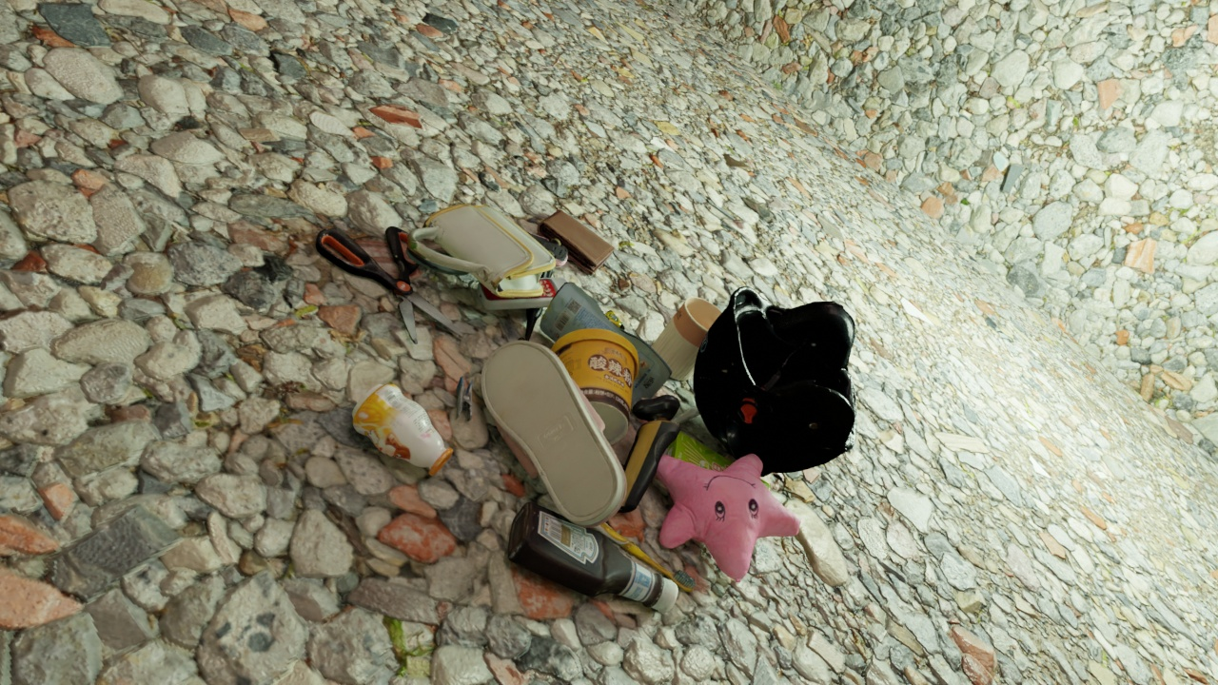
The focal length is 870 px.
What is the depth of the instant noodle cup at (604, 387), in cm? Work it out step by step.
Opposite edges: (560, 336), (622, 438)
Actual size across the line of sight ≈ 15.2 cm
Size in the image = sqrt((622 - 560)^2 + (438 - 336)^2) = 119 px
Distance from the camera = focal length * actual size / size in the image = 870 * 15.2 / 119 = 111.1 cm
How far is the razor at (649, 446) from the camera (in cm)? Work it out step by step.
Opposite edges: (653, 397), (636, 507)
Actual size across the line of sight ≈ 13.8 cm
Size in the image = sqrt((653 - 636)^2 + (507 - 397)^2) = 111 px
Distance from the camera = focal length * actual size / size in the image = 870 * 13.8 / 111 = 108.2 cm
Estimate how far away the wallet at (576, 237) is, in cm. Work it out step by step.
Opposite edges: (546, 218), (603, 263)
Actual size across the line of sight ≈ 12.2 cm
Size in the image = sqrt((603 - 546)^2 + (263 - 218)^2) = 73 px
Distance from the camera = focal length * actual size / size in the image = 870 * 12.2 / 73 = 145.4 cm
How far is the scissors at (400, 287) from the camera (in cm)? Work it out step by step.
Opposite edges: (318, 234), (459, 335)
Actual size across the line of sight ≈ 22.7 cm
Size in the image = sqrt((459 - 318)^2 + (335 - 234)^2) = 173 px
Distance from the camera = focal length * actual size / size in the image = 870 * 22.7 / 173 = 114.2 cm
